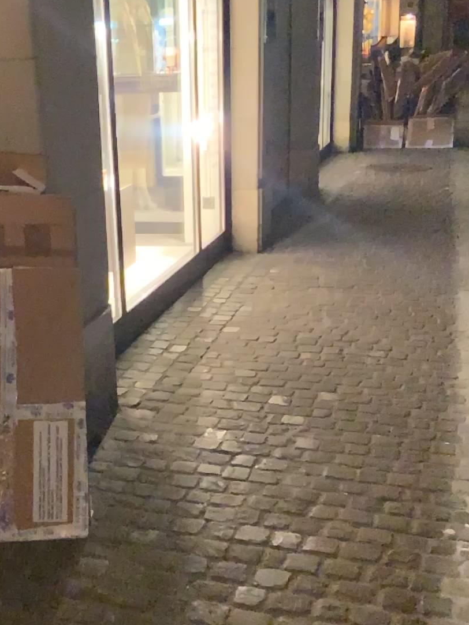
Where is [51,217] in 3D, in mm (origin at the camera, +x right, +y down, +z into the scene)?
(-553, -287, 2759)

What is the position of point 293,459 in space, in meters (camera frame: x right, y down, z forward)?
(0.21, 0.51, 3.19)

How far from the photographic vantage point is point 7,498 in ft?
8.62

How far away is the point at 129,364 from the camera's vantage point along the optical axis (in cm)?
419

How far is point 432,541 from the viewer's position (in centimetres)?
266

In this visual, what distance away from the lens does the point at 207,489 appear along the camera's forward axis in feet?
9.73

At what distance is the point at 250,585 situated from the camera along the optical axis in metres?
2.43

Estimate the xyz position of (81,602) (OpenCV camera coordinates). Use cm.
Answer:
(-40, 76, 233)

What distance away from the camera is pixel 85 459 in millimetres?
3095

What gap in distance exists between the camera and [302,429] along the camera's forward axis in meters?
3.45

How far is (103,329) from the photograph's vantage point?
3.47 meters

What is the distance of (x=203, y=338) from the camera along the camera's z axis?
4.56 metres
